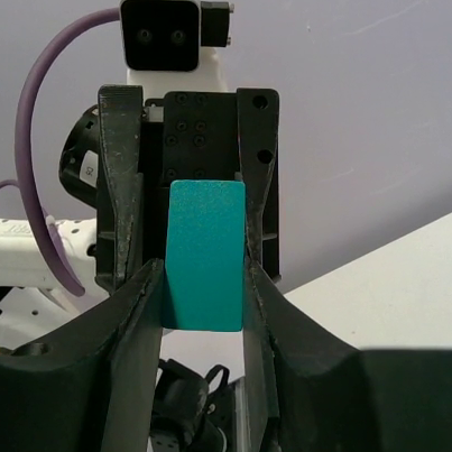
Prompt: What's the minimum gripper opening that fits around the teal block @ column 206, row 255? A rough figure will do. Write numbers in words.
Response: one inch

